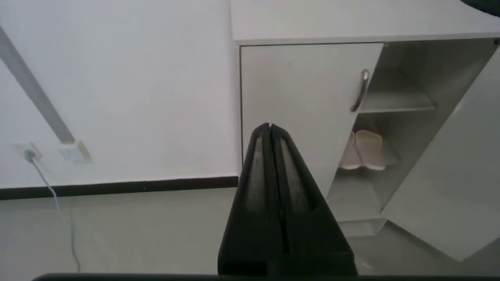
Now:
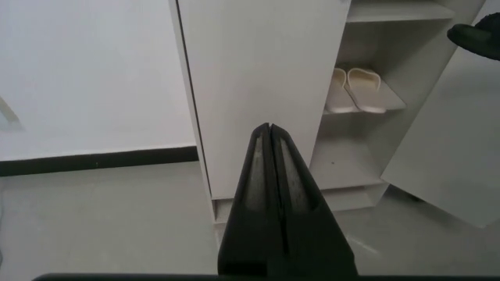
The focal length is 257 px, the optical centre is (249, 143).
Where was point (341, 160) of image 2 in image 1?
[349, 197]
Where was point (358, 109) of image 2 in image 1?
[363, 165]
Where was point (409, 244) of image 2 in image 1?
[402, 268]
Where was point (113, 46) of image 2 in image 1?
[176, 108]
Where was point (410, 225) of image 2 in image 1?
[404, 252]
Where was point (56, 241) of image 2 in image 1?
[120, 253]
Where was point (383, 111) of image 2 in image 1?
[383, 168]
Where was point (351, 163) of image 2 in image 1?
[357, 200]
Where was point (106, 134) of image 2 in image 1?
[158, 167]
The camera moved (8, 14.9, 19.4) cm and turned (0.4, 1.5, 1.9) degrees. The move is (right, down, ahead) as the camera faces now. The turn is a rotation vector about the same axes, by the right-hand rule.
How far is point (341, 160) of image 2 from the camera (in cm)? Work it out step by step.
Same point in image 1: (349, 197)
Lens distortion: small
With the camera's turn undone = (349, 197) rotated by (-0.4, -1.5, -1.9) degrees = (343, 195)
Shift in y = 195 − 160 = 35 px
Pixels from centre = 195 − 143 = 52 px
Depth = (focal length × move down − pixels from centre × move ahead) ÷ shift = (257 × 14.9 − 52 × 19.4) ÷ 35 = (3829.3 − 1008.8) ÷ 35 = 2820.5 ÷ 35 = 80.6 cm
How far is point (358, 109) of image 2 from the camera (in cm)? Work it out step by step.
Same point in image 1: (363, 165)
Lens distortion: small
With the camera's turn undone = (363, 165) rotated by (-0.4, -1.5, -1.9) degrees = (356, 163)
Shift in y = 163 − 109 = 54 px
Pixels from centre = 163 − 143 = 20 px
Depth = (focal length × move down − pixels from centre × move ahead) ÷ shift = (257 × 14.9 − 20 × 19.4) ÷ 54 = (3829.3 − 388) ÷ 54 = 3441.3 ÷ 54 = 63.7 cm
